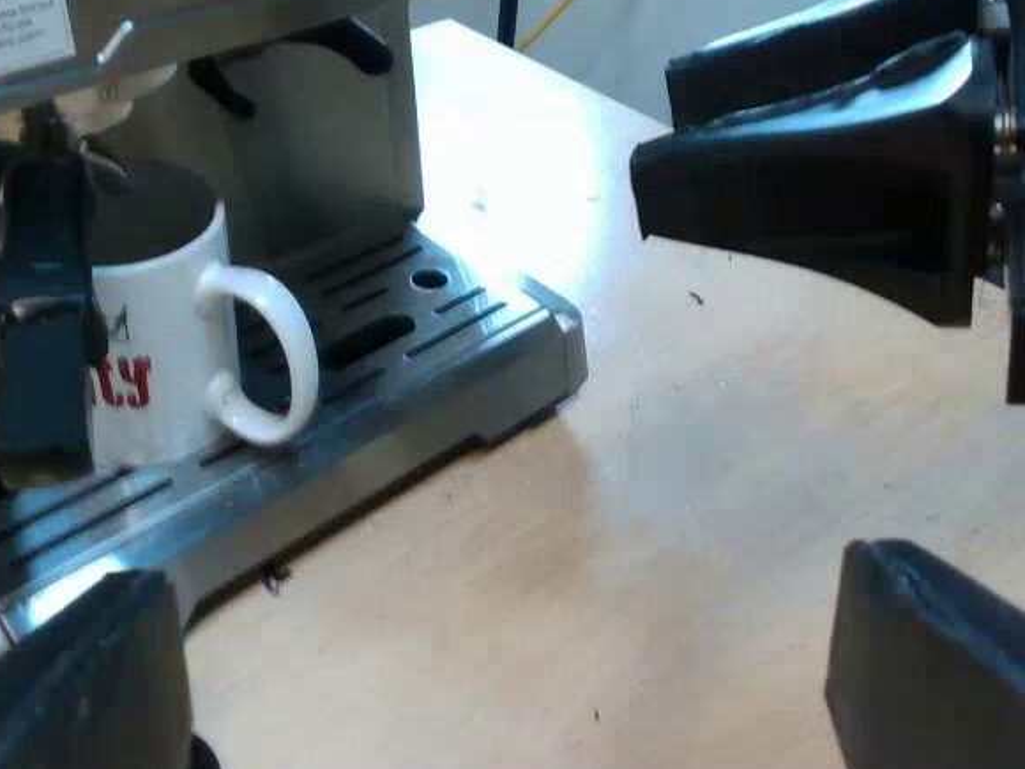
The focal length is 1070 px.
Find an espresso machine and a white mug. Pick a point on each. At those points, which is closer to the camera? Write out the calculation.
Espresso machine: pixel (394, 306), depth ≈ 51.9 cm
White mug: pixel (167, 395), depth ≈ 40.7 cm
Comparison: 40.7 < 51.9
Closer: white mug
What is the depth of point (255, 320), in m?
0.506
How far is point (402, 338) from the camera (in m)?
0.500
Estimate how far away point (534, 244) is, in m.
0.674
